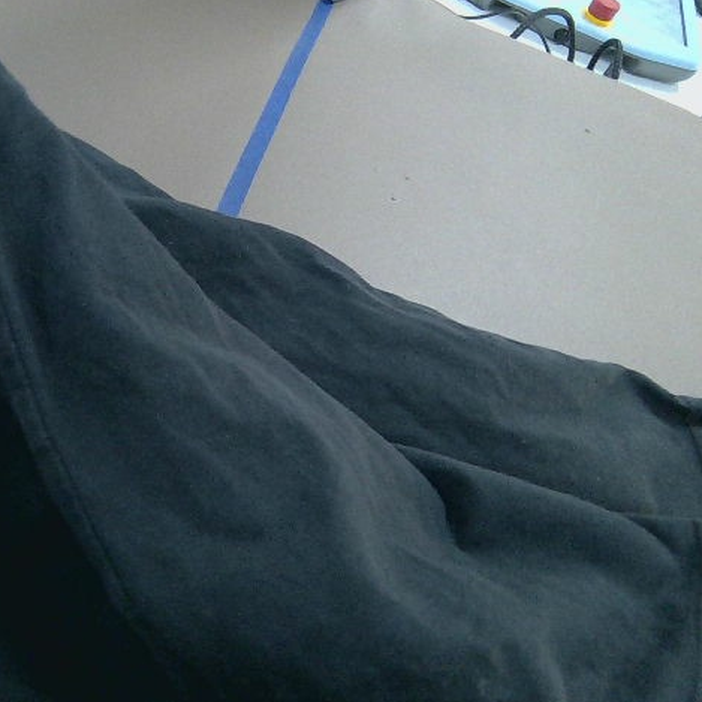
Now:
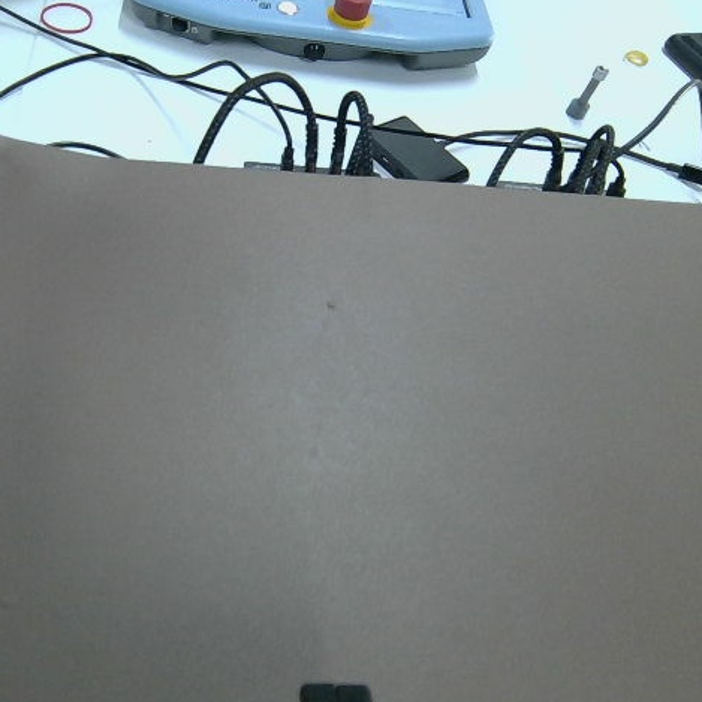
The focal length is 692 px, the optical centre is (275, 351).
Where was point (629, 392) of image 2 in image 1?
out of view
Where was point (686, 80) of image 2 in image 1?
out of view
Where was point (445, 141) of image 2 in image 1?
hidden
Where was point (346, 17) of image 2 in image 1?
[596, 16]
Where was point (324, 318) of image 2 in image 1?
[583, 134]
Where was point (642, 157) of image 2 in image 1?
out of view
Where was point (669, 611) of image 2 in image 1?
out of view
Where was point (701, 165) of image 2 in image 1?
out of view
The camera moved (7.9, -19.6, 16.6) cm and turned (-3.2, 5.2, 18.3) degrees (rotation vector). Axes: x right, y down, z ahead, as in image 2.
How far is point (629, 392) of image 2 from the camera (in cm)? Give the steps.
Match in image 1: out of view, so can't triangulate
Depth ≈ 27.6 cm
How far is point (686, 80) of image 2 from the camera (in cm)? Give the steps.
Match in image 1: out of view, so can't triangulate
Depth ≈ 63.5 cm
